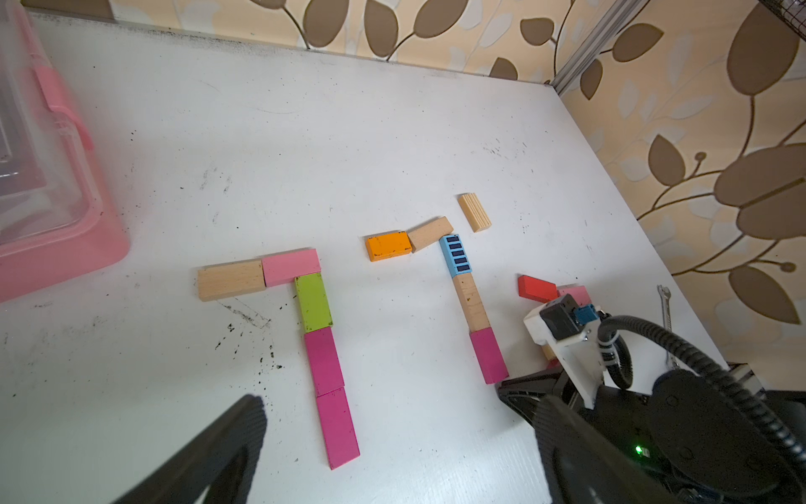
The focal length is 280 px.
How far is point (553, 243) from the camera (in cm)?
49.8
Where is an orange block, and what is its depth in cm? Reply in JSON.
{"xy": [388, 246], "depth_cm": 37.1}
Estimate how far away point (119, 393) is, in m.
0.241
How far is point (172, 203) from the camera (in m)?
0.320
